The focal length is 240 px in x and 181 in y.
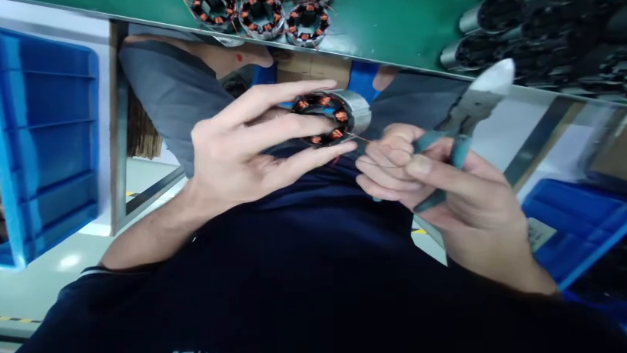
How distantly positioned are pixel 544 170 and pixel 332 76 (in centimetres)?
76.1

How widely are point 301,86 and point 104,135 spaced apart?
0.47 meters

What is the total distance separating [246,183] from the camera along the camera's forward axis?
178 millimetres

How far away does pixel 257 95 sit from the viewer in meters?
0.15

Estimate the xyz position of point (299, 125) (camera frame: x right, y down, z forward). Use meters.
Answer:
(-0.010, -0.043, 0.148)

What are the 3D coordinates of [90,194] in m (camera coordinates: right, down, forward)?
(-0.479, 0.054, 0.466)

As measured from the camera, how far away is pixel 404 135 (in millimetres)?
170

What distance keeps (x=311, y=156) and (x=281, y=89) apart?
66 mm

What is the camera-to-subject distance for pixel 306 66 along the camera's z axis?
3.056 ft

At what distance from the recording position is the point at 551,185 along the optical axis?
21.65 inches

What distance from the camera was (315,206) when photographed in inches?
13.81

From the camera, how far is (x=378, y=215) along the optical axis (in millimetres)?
349

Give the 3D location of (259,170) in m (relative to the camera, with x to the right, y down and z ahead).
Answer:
(-0.041, -0.007, 0.178)

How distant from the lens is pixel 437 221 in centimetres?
24.4

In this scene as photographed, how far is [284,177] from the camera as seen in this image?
184mm

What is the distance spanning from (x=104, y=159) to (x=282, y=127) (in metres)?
0.50

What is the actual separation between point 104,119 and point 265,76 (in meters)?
0.67
